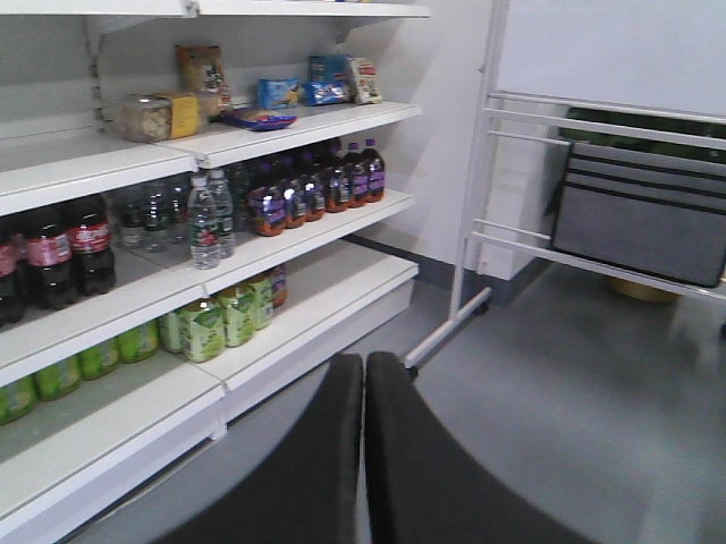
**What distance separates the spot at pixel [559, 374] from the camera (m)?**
It's about 1.73 metres away.

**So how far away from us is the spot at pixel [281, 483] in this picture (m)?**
About 0.07 metres.

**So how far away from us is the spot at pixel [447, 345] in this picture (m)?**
Looks like 1.85 metres.

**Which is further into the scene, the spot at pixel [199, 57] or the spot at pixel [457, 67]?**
The spot at pixel [457, 67] is deeper.

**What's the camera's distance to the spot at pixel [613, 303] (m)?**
It's roughly 2.17 metres from the lens.

